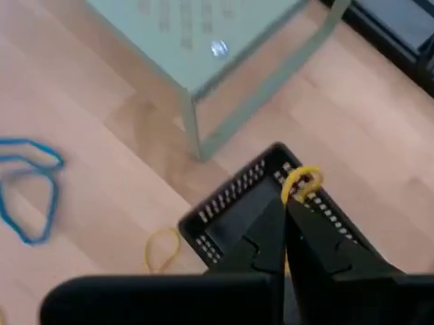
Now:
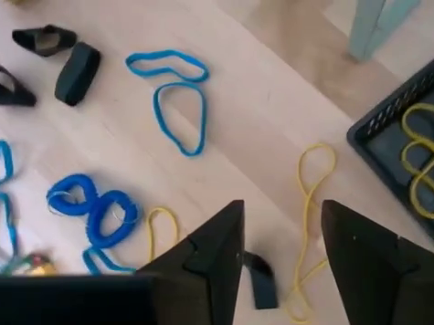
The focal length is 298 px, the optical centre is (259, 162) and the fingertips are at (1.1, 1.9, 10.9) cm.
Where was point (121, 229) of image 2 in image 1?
out of view
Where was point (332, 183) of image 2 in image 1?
[175, 263]
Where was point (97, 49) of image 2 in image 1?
out of view
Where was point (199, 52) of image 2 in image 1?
[56, 143]
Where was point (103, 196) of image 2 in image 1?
out of view
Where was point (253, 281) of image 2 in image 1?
out of view
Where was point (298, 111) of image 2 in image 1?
[148, 201]
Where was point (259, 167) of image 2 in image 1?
[107, 252]
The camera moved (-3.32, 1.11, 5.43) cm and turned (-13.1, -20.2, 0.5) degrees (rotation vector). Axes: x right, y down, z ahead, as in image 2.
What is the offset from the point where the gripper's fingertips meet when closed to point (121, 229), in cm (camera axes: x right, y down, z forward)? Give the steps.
Same point in image 1: out of view, so can't triangulate
Estimated depth ≈ 26.6 cm
Right of the camera = (x - centre x) * depth / focal length = (121 - 259) * 26.6 / 298 = -12.3 cm
Down from the camera = (y - centre y) * depth / focal length = (229 - 162) * 26.6 / 298 = 6.0 cm
From the fingertips = (right, down, depth) - fingertips = (-12.3, 6.0, 26.6) - (1.1, 1.9, 10.9) = (-13.4, 4.1, 15.7) cm
Between the fingers? no
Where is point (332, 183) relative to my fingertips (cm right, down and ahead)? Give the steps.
Same point in image 1: (175, 263)
Lens distortion: small
Corrected for the turn = (175, 263) rotated by (13.1, 20.2, -0.5) degrees = (285, 189)
Shift in x = 285 - 332 = -47 px
Pixels from centre = 285 - 259 = 26 px
Depth = (focal length * move right - pixels from centre * move ahead) / shift = (298 * (-3.32) - 26 * 5.43) / (-47) = (-989.36 - 141.18) / (-47) = -1130.54 / (-47) = 24.1 cm
Right of the camera = (x - centre x) * depth / focal length = (332 - 259) * 24.1 / 298 = 5.9 cm
Down from the camera = (y - centre y) * depth / focal length = (183 - 162) * 24.1 / 298 = 1.7 cm
From the fingertips = (right, down, depth) - fingertips = (5.9, 1.7, 24.1) - (1.1, 1.9, 10.9) = (4.8, -0.2, 13.2) cm
Between the fingers? no
